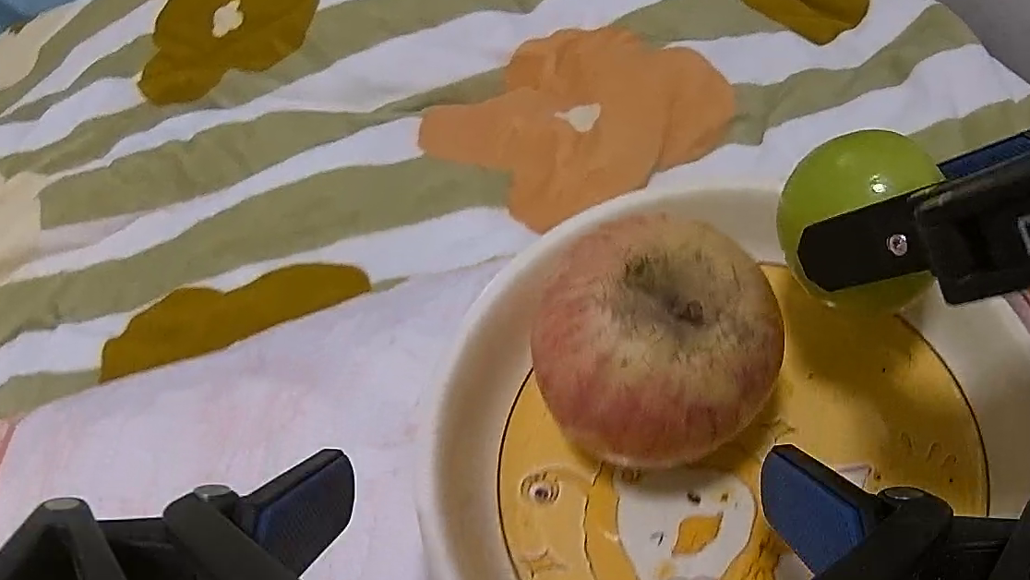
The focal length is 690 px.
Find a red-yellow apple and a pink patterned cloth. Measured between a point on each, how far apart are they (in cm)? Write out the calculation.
Red-yellow apple: at (658, 339), depth: about 16.7 cm
Pink patterned cloth: at (201, 427), depth: about 23.8 cm
Offset across the image: about 16.7 cm
Depth offset = 23.8 - 16.7 = 7.1 cm
Total distance = sqrt(offset across the image^2 + depth offset^2) = sqrt(16.7^2 + 7.1^2) = 18.1 cm
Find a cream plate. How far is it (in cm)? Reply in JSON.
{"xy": [469, 399], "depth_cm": 20.8}
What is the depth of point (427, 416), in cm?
19.5
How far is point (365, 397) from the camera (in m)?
0.241
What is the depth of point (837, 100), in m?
0.569
